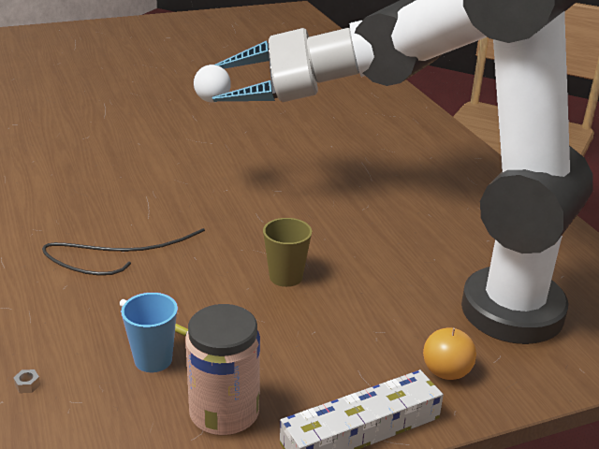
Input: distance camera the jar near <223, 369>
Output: approximately 0.872 m
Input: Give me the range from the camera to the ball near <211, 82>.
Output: approximately 1.241 m
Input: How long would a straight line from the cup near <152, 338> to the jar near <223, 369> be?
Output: approximately 0.141 m
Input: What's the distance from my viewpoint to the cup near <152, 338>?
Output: approximately 0.976 m
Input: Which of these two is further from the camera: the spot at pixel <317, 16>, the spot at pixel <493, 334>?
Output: the spot at pixel <317, 16>
